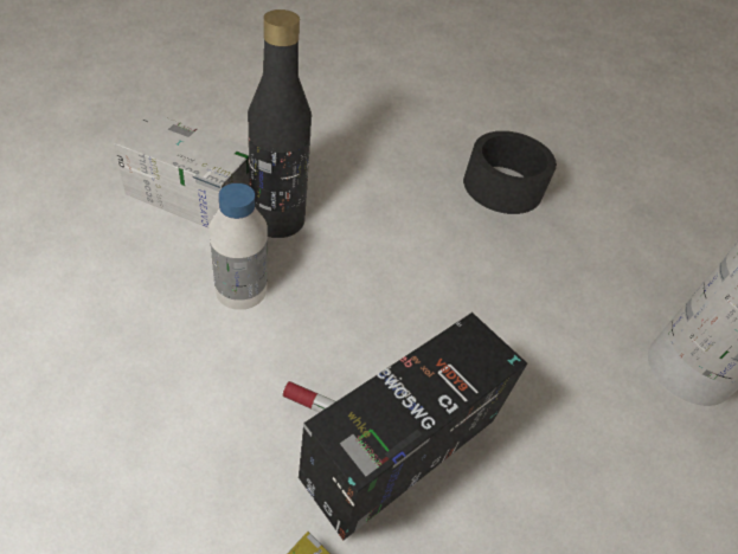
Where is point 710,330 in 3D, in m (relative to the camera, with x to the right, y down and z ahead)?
(0.278, 0.043, 0.514)

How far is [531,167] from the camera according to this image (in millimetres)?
737

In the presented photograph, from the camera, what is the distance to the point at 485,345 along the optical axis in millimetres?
461

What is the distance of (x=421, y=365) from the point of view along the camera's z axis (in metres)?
0.442

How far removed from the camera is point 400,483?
0.445 metres

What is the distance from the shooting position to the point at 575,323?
610mm

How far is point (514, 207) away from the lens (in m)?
0.697

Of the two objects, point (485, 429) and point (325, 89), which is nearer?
point (485, 429)

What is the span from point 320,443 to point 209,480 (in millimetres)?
124

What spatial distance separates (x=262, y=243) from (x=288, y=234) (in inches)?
4.68

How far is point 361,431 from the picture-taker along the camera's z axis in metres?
0.402

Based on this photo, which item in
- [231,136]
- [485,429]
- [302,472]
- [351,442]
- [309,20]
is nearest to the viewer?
[351,442]

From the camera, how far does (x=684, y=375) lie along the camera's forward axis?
553 mm

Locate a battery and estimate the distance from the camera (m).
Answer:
(306, 397), 0.503 m

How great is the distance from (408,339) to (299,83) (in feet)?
0.838

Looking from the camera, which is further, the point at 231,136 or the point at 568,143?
the point at 568,143

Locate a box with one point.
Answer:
(179, 167)

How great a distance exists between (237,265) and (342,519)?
0.224m

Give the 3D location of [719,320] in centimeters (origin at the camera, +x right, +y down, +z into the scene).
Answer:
(28.0, 3.4, 50.3)
